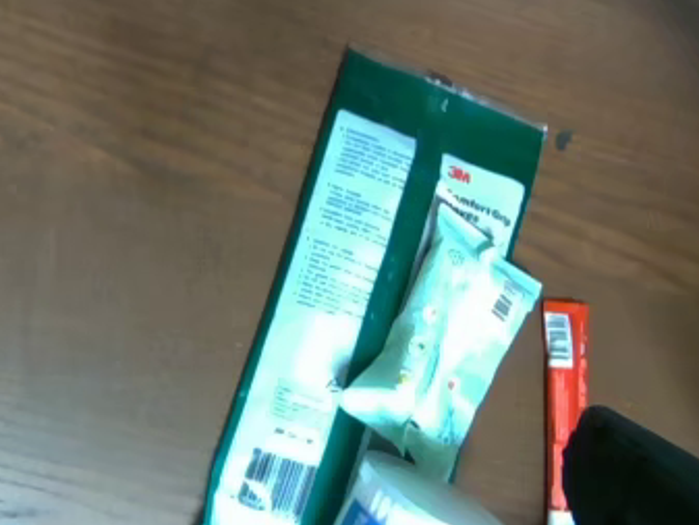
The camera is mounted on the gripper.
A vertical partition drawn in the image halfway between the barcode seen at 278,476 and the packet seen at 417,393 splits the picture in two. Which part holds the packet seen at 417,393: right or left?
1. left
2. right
2.
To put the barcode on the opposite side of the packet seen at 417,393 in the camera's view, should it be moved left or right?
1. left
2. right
2.
